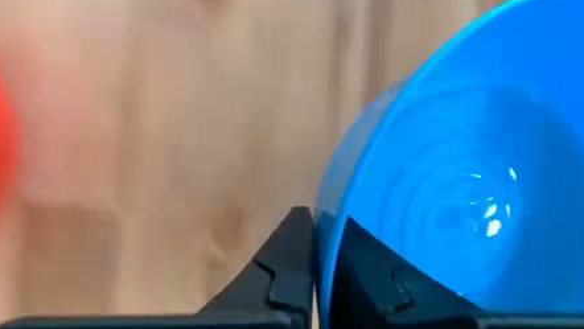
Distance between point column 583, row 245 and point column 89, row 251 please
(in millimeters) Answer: The distance separating point column 583, row 245 and point column 89, row 251 is roughly 172 mm.
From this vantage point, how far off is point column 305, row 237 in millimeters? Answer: From the viewpoint of this photo, point column 305, row 237 is 86 mm away.
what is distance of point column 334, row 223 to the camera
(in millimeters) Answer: Along the camera's viewing axis, point column 334, row 223 is 76 mm out.
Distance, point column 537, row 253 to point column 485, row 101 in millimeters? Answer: The vector from point column 537, row 253 to point column 485, row 101 has a length of 52 mm.
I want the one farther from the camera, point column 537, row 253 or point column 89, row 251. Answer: Seen from the camera, of point column 537, row 253 and point column 89, row 251 the further one is point column 89, row 251.
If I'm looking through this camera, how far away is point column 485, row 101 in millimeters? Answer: From where the picture was taken, point column 485, row 101 is about 120 mm away.
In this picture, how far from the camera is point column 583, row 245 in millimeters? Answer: Seen from the camera, point column 583, row 245 lies at a depth of 135 mm.
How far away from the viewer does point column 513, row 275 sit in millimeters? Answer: The distance from the camera to point column 513, row 275 is 135 mm.
